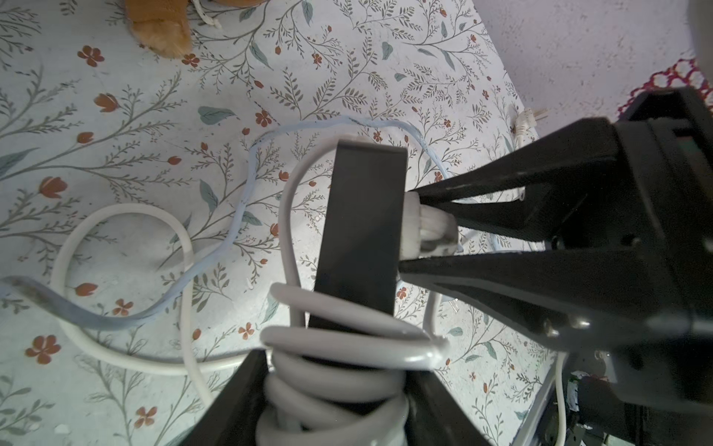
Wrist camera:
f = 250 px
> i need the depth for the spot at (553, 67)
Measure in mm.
476 millimeters.
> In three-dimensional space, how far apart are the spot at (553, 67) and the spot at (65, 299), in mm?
747 millimeters.
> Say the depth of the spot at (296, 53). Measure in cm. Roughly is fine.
28 centimeters.
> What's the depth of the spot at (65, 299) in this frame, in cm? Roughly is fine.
17 centimeters.
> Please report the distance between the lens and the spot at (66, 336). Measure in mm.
169 millimeters.
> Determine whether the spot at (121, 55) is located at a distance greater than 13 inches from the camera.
No.
